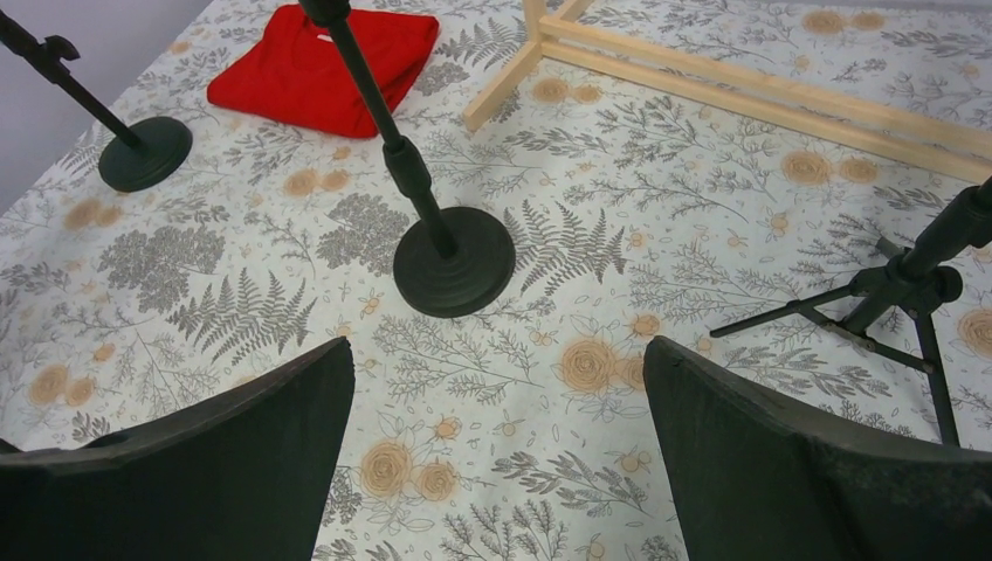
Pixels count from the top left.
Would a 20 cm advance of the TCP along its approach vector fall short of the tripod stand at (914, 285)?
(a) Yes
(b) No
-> (b)
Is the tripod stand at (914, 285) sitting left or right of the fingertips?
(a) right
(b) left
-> (a)
